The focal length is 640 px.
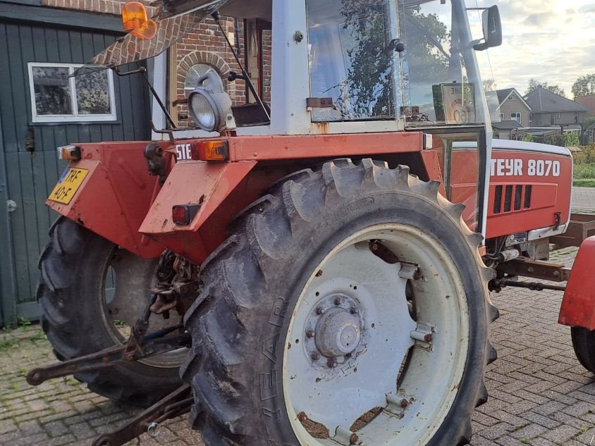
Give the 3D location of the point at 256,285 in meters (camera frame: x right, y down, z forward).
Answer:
(-0.15, 0.22, 2.28)

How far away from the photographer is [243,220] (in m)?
2.51

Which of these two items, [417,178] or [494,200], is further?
[494,200]

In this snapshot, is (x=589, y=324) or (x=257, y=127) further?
(x=589, y=324)

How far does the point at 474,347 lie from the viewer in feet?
9.66

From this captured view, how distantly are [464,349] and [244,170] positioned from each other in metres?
1.34

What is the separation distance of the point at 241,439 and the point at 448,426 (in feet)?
3.59

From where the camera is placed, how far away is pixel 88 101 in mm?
6349

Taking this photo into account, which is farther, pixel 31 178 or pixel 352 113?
pixel 31 178

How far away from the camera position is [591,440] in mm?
3349

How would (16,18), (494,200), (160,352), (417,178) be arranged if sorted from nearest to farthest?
(417,178) < (160,352) < (494,200) < (16,18)

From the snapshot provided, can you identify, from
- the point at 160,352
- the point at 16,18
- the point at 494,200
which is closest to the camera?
the point at 160,352

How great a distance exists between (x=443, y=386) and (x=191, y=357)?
1.25m

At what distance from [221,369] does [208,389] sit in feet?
0.33

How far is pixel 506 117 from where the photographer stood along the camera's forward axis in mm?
4049

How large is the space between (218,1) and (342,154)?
112 cm

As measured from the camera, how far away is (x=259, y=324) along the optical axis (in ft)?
7.42

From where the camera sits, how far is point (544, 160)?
4.51 meters

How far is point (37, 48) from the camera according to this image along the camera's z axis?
5.99 meters

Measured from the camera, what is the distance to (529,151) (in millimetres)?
4372

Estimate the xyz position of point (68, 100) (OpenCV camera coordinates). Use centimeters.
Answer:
(-221, -118, 622)

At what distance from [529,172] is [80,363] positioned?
122 inches

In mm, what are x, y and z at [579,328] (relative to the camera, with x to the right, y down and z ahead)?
(1782, 669, 3977)
